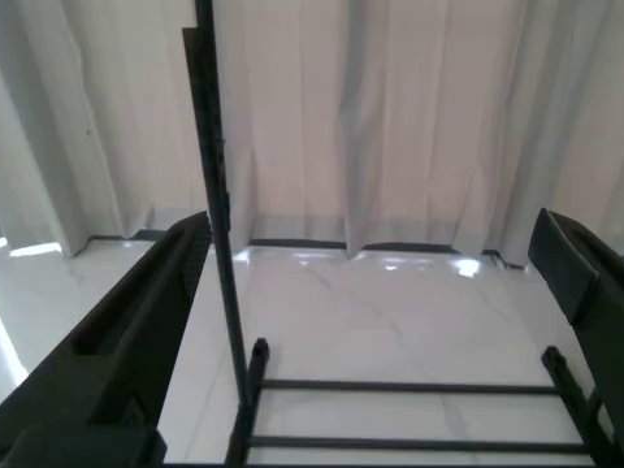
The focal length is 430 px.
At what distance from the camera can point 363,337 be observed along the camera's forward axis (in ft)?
3.642

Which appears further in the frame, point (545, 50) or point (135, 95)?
point (135, 95)

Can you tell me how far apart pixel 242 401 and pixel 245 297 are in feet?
1.377

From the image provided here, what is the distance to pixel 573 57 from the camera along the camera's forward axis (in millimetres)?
1056

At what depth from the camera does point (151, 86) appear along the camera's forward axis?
4.161 ft

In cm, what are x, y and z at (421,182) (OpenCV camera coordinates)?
(36.6, -17.0, 138.5)

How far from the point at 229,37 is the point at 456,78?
0.663 metres

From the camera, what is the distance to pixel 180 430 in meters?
0.873

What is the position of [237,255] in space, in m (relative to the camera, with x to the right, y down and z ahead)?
(-0.248, 0.073, 1.438)

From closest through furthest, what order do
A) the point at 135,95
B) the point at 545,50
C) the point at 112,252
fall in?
the point at 545,50 → the point at 135,95 → the point at 112,252

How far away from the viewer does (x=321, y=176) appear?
1398 mm

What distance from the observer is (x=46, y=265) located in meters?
1.387

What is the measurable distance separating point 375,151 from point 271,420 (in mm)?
848

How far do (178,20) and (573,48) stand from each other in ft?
3.429

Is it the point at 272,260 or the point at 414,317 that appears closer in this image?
the point at 414,317

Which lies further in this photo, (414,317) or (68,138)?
(68,138)

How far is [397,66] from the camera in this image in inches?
48.04

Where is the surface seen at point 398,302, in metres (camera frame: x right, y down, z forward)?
(0.257, 0.203, 1.236)

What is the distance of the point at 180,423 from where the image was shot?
0.888m

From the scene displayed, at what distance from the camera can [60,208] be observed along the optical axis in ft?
4.547

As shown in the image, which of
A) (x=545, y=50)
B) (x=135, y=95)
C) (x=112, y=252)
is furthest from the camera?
(x=112, y=252)

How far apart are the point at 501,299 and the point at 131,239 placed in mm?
1240

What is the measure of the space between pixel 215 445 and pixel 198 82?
0.686 metres
